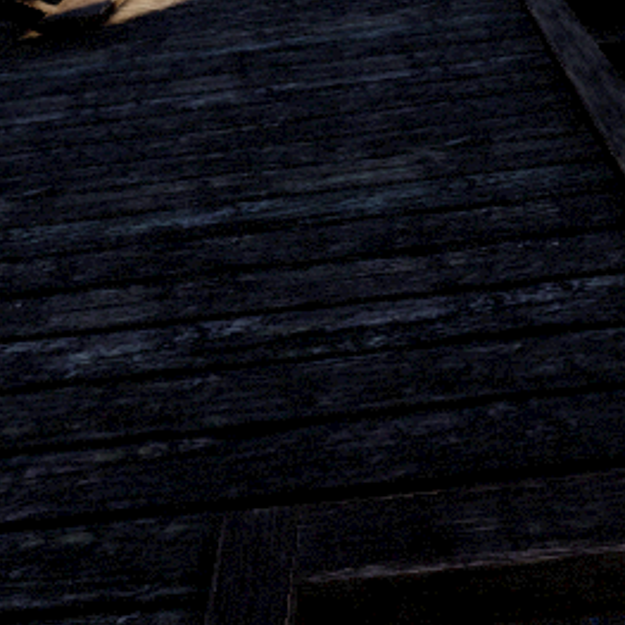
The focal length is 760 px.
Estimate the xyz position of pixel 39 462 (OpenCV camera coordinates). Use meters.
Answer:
(-0.57, 0.29, 1.81)

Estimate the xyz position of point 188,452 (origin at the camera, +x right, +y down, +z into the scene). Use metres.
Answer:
(-0.25, 0.27, 1.74)

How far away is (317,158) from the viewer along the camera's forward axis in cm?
262

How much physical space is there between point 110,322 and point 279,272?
0.46 m

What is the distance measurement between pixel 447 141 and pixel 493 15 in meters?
1.26

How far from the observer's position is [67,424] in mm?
1881

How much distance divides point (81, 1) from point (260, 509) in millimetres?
3653

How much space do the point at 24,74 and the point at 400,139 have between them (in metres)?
2.16

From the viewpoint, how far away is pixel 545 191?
7.29ft

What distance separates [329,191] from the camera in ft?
8.00

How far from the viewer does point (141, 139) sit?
298cm

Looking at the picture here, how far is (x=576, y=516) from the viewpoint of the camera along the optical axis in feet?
4.59

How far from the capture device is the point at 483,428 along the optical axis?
1.62 meters

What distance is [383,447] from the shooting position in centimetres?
164

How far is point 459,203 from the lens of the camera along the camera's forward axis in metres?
2.26

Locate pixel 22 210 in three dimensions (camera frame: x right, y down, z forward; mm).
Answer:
(-974, -375, 2699)

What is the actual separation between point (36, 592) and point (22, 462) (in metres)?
0.33
